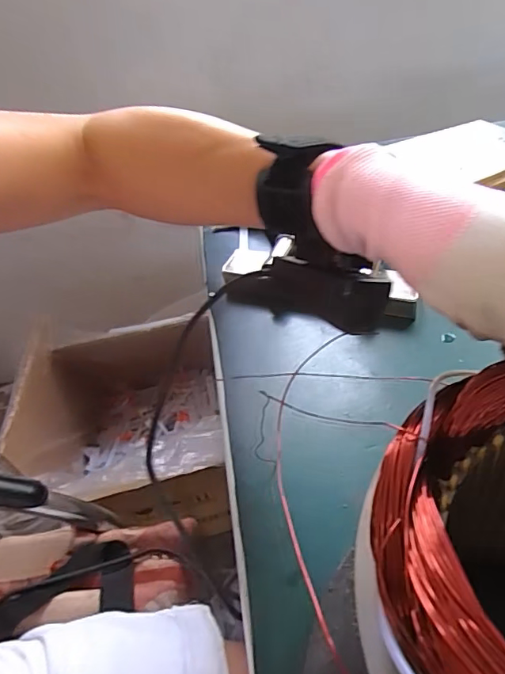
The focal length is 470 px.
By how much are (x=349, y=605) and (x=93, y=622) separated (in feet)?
1.03

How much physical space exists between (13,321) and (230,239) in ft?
2.75

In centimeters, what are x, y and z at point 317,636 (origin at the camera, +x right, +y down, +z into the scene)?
(3.9, 15.6, 28.1)

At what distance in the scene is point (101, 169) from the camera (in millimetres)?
287

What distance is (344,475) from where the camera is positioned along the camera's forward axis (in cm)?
35.0

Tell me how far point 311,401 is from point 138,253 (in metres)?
0.85

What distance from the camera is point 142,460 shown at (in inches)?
28.67

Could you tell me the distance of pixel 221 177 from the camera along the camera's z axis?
9.58 inches

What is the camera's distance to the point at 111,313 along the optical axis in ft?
4.03

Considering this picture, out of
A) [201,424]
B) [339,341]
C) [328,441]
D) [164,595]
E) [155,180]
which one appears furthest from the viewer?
[201,424]

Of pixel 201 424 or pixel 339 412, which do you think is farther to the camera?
pixel 201 424

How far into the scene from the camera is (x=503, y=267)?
15.0cm

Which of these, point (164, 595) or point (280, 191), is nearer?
point (280, 191)

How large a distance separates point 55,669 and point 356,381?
34.5cm

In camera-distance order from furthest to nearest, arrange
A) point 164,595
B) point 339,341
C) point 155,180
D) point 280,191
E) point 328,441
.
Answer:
1. point 164,595
2. point 339,341
3. point 328,441
4. point 155,180
5. point 280,191

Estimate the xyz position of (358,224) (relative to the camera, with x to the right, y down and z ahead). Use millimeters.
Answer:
(45, -48, 188)

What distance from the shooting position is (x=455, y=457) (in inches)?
7.17

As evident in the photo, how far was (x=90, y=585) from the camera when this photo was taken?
22.00 inches

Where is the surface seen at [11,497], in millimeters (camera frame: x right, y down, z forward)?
(-228, 148, 551)

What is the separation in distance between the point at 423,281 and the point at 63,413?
2.876ft

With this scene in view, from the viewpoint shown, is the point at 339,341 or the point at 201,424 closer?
the point at 339,341

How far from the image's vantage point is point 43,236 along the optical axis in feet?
3.70

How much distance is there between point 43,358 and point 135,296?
302 mm
